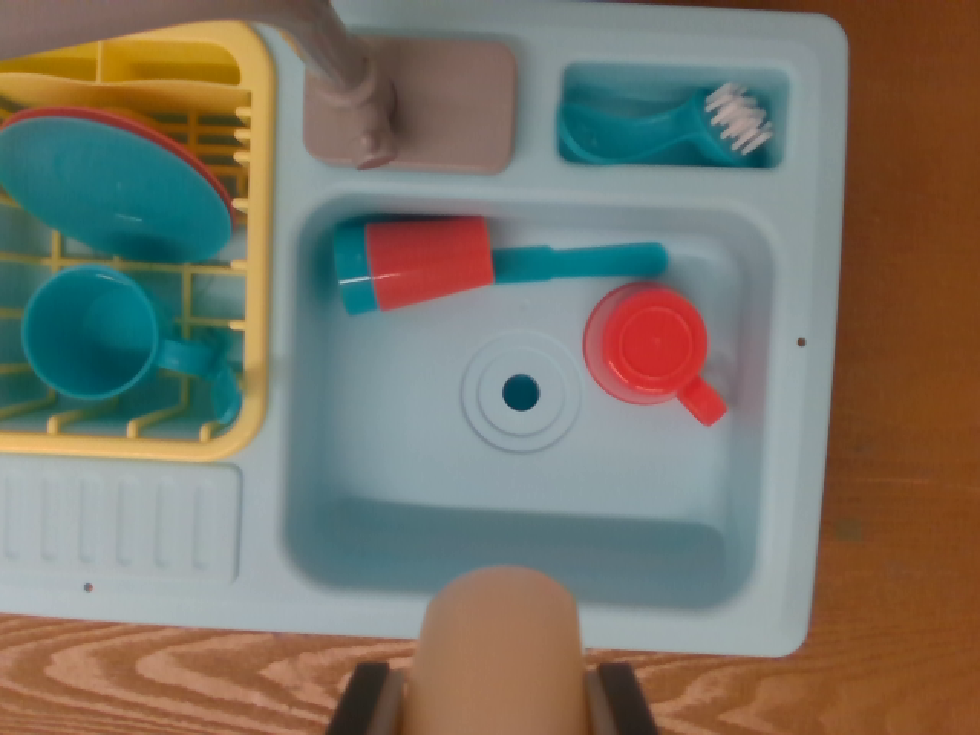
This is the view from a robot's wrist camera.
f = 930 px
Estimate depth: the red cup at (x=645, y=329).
0.41 meters
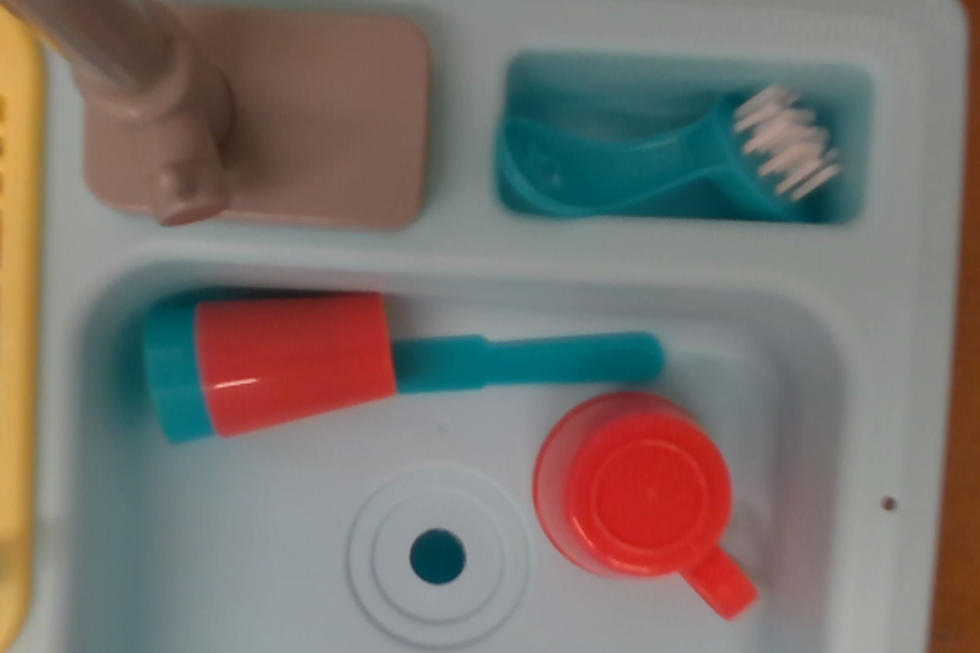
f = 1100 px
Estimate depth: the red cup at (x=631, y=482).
0.30 meters
